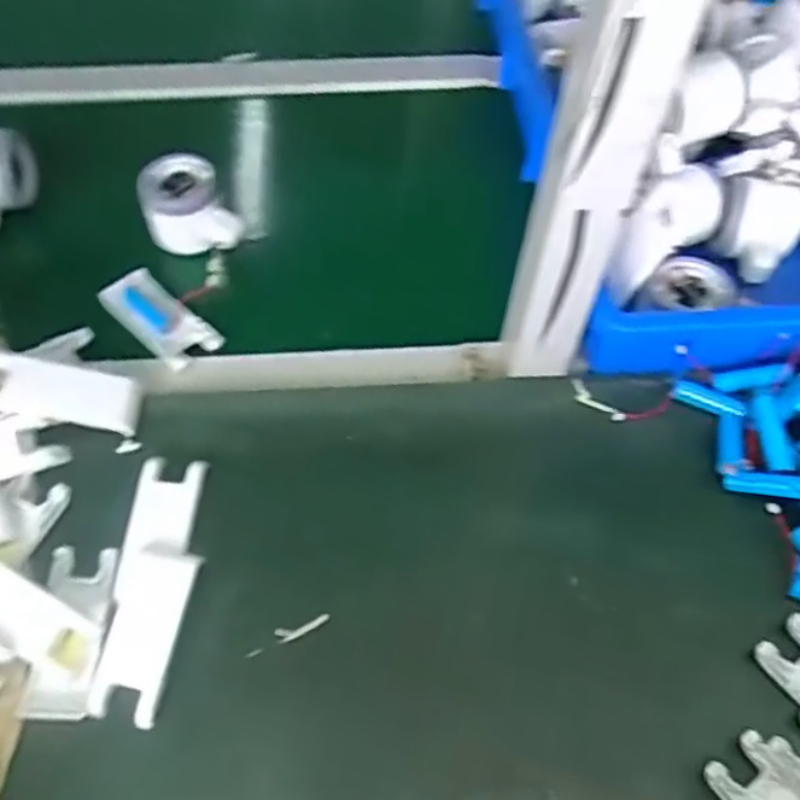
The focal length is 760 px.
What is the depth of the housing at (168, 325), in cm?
56.7
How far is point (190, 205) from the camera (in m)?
0.564
